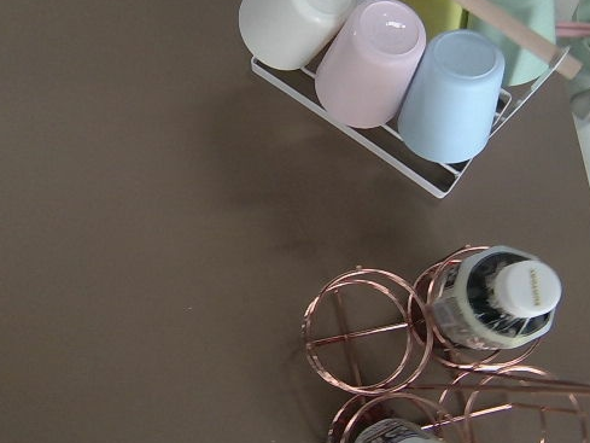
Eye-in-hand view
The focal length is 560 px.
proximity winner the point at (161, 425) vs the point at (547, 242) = The point at (161, 425)
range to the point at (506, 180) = 21.8 inches
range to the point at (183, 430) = 18.5 inches
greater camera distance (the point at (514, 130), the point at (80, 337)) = The point at (514, 130)
